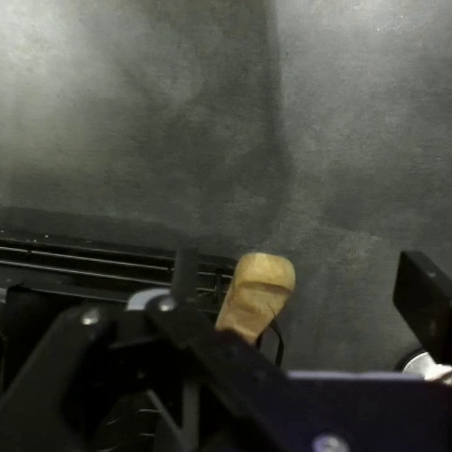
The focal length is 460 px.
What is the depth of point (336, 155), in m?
0.36
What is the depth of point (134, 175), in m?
0.38
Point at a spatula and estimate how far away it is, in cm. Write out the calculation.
Location: (258, 289)
Opposite edges: (229, 284), (283, 308)
Size in the image = sqrt((283 - 229)^2 + (308 - 284)^2) = 59 px
Physical size ≈ 2.8 cm
Depth = focal length * physical size / size in the image = 460 * 2.8 / 59 = 21.8 cm
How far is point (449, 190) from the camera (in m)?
0.37
